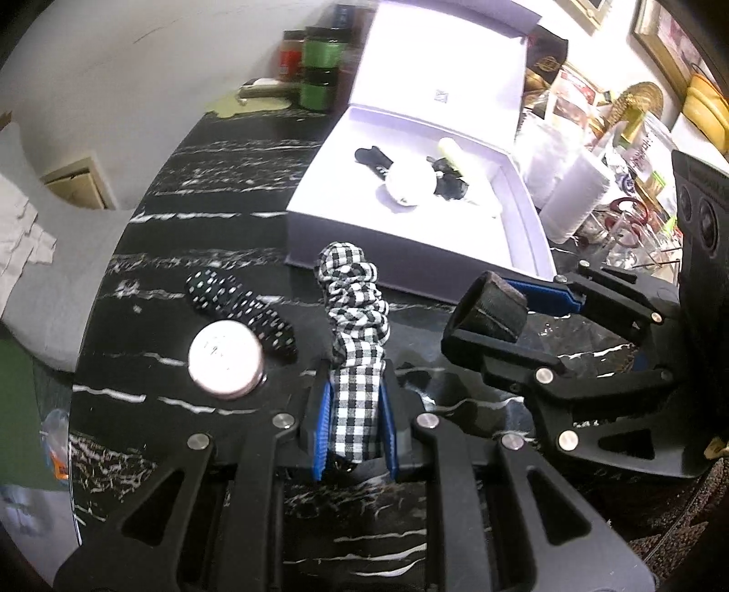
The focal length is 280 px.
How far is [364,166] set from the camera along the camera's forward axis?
0.32 metres

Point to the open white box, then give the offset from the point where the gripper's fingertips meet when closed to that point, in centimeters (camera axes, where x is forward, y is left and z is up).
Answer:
(410, 237), offset (5.3, -3.8, 7.1)

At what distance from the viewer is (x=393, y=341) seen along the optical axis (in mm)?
205

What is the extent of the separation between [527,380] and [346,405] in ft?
0.23

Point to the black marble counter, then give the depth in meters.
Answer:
(219,150), 0.311 meters

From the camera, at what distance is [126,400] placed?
0.14m

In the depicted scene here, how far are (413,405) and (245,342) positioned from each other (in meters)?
0.12

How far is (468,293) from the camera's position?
0.13 metres

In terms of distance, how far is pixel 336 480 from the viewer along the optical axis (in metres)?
0.15

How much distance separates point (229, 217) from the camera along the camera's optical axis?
9.75 inches

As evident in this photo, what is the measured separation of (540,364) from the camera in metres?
0.09

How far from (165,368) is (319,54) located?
452mm

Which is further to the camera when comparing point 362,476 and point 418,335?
point 418,335

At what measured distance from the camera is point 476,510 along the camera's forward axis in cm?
4.2

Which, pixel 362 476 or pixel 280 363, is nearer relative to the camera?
pixel 362 476

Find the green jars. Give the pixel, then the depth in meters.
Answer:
(319, 68), 0.334 meters

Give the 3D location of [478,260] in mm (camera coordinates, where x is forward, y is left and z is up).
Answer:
(185, -88, 23)

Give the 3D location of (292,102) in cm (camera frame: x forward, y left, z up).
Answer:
(41.7, 11.4, 34.5)

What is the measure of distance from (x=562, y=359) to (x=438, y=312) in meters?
0.14

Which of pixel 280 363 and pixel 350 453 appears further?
pixel 280 363
